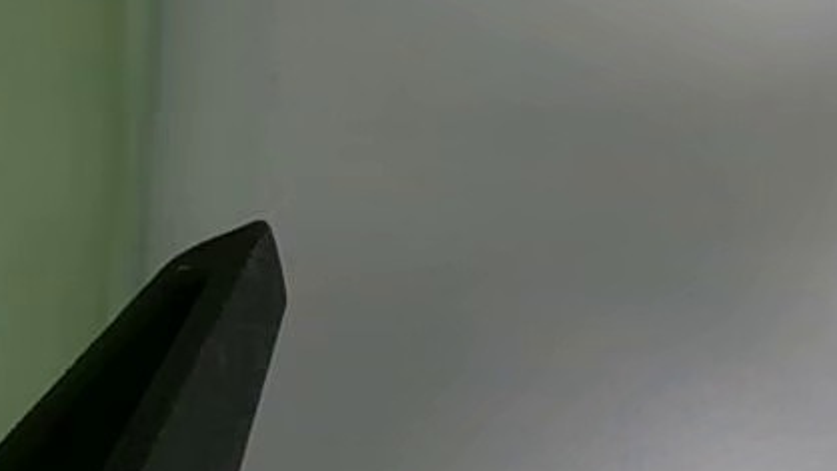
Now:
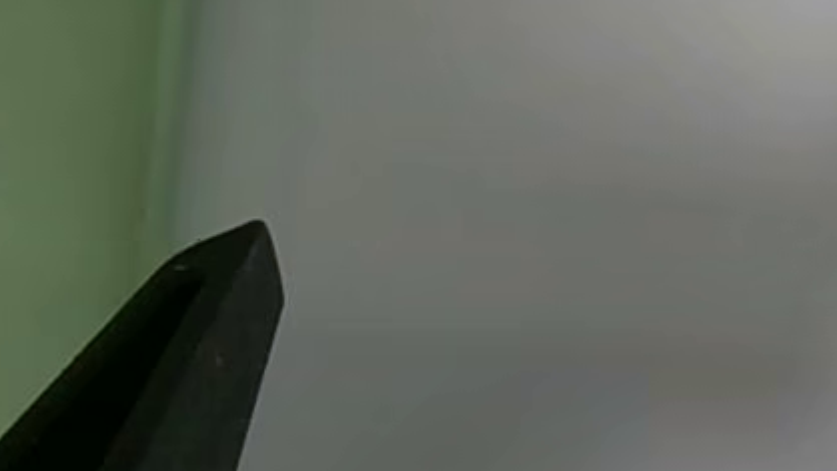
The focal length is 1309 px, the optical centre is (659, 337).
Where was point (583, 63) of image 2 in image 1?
[534, 21]
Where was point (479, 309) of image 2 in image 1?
[444, 258]
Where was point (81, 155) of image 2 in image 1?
[60, 124]
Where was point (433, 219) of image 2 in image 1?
[397, 175]
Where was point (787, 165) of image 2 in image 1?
[731, 113]
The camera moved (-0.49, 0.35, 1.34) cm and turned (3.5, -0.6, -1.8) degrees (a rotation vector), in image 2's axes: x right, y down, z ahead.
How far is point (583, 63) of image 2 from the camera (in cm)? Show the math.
Same point in image 1: (534, 21)
Lens distortion: small
Corrected for the turn = (534, 21) rotated by (-3.5, 0.6, 1.8) degrees = (558, 101)
Shift in y = 101 - 63 = 38 px
Pixels from centre = 101 - 337 = -236 px
Depth = (focal length * move down - pixels from centre * move ahead) / shift = (1309 * 0.35 - (-236) * 1.34) / 38 = (458.15 - (-316.24)) / 38 = 774.39 / 38 = 20.4 cm
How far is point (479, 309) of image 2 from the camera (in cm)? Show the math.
Same point in image 1: (444, 258)
Lens distortion: small
Corrected for the turn = (444, 258) rotated by (-3.5, 0.6, 1.8) degrees = (460, 332)
Shift in y = 332 - 309 = 23 px
Pixels from centre = 332 - 337 = -5 px
Depth = (focal length * move down - pixels from centre * move ahead) / shift = (1309 * 0.35 - (-5) * 1.34) / 23 = (458.15 - (-6.7)) / 23 = 464.85 / 23 = 20.2 cm
